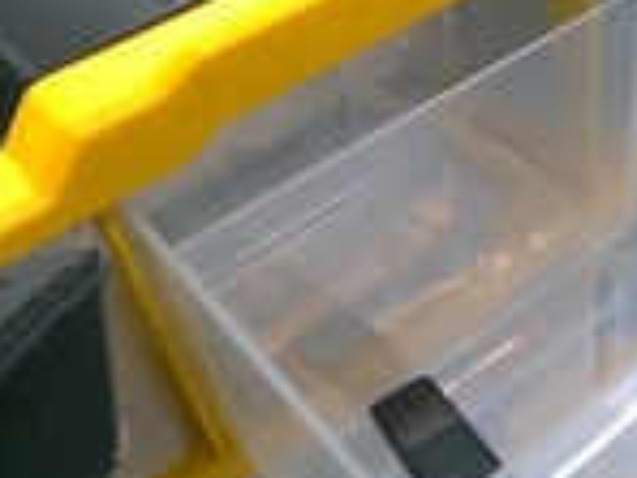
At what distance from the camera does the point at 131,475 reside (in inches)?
8.27

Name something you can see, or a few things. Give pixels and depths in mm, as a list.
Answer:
- small block [436,441]: 199 mm

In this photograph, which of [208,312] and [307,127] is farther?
[307,127]

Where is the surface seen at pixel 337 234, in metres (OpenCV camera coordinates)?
(0.005, -0.001, 0.192)

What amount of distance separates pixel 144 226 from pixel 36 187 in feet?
0.06

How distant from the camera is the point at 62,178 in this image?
148 mm

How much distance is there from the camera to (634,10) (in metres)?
0.19

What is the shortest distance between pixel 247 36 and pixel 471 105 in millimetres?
48

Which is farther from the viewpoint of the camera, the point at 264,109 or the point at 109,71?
the point at 264,109

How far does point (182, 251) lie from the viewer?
162 millimetres

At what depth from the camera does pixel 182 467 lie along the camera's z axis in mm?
215

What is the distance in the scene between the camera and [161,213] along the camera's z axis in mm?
173

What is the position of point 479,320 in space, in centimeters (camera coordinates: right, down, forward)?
(4.2, 2.1, 23.6)

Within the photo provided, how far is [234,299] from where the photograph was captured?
19.2cm

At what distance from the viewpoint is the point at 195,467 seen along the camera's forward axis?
215 millimetres

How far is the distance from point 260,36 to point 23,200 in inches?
1.84

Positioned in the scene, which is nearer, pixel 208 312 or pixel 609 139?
pixel 208 312

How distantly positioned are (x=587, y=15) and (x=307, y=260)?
7.7 centimetres
